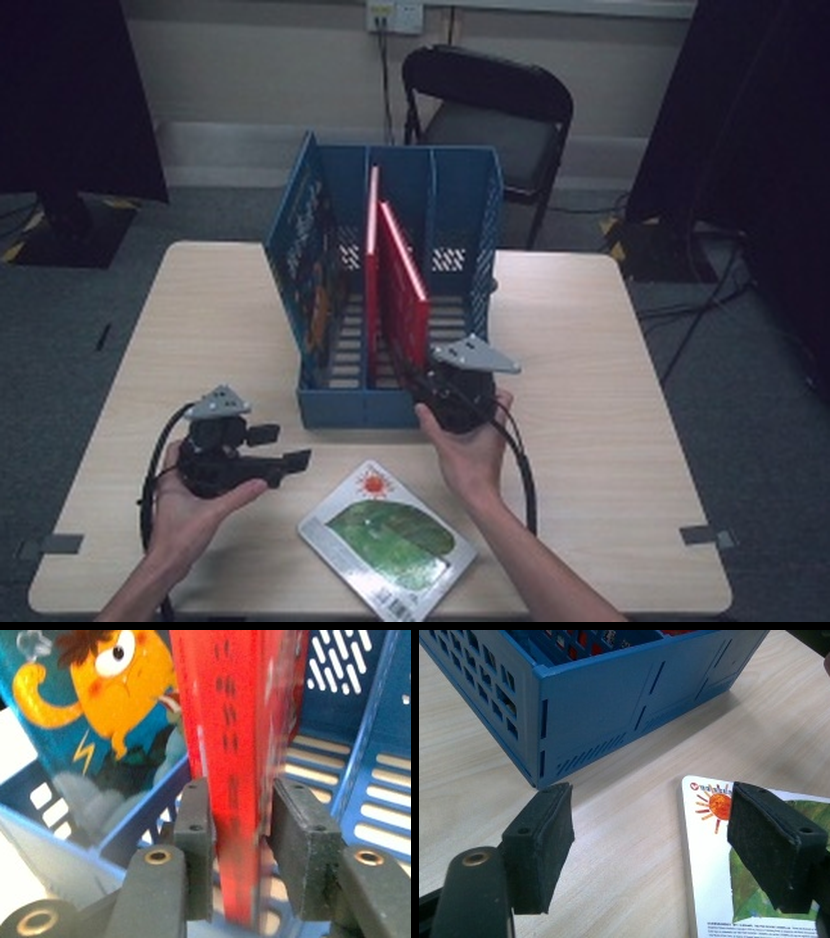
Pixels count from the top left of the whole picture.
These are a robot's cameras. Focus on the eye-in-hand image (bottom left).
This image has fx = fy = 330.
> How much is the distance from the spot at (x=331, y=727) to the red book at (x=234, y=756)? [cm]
28.2 cm
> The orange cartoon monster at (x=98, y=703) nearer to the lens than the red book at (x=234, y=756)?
nope
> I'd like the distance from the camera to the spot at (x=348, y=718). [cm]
30.8 cm
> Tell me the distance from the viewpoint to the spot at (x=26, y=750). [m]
0.365 m
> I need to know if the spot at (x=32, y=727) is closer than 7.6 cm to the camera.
nope
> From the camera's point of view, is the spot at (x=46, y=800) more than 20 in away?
nope
